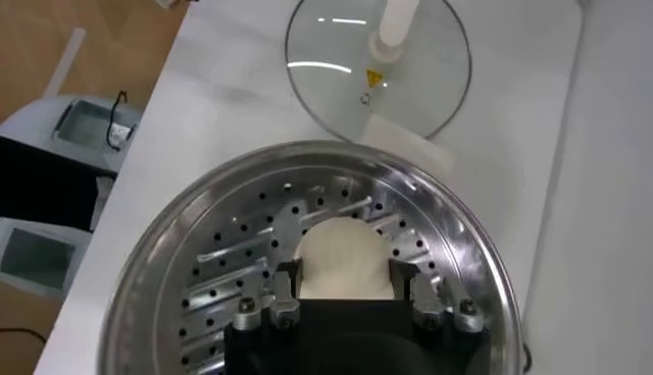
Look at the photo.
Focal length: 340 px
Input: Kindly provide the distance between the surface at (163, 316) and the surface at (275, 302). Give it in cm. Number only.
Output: 18.2
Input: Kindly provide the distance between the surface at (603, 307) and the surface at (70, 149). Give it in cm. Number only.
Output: 119.8
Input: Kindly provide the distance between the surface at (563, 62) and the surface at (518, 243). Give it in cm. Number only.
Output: 31.1
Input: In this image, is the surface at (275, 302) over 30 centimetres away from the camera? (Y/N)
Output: N
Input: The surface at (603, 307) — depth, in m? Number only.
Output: 0.375
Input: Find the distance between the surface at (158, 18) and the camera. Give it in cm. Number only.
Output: 125.5
